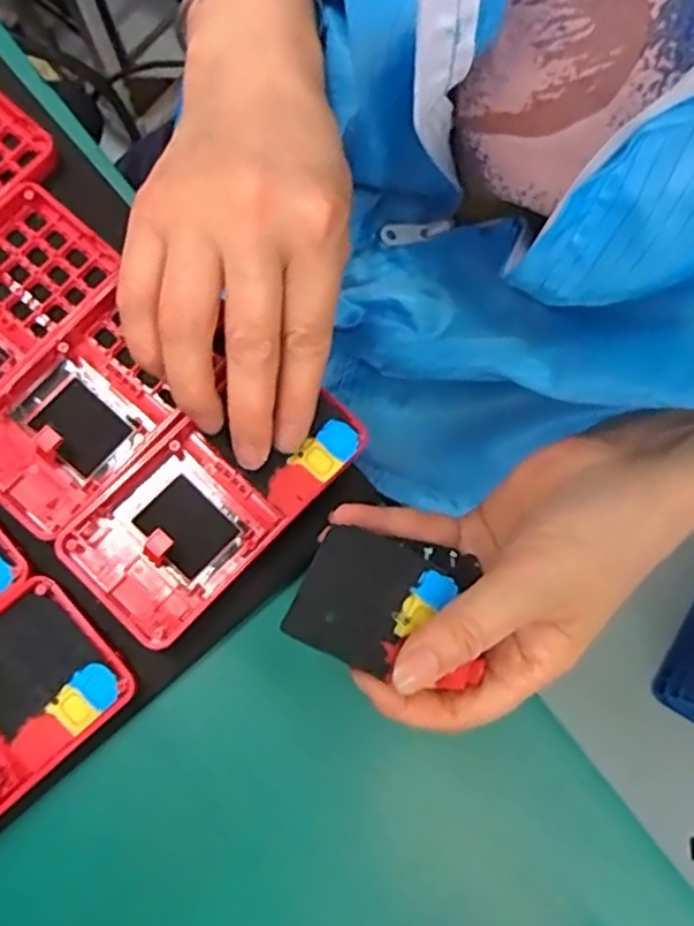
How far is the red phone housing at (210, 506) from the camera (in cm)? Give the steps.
Edge pixels: (108, 609), (327, 392)
Physical size ≈ 12.6 cm
Size in pixels = √((327 − 108)² + (609 − 392)²) = 308 px
Focal length ≈ 730 px
Depth = focal length × physical size / size in pixels = 730 × 12.6 / 308 = 29.9 cm
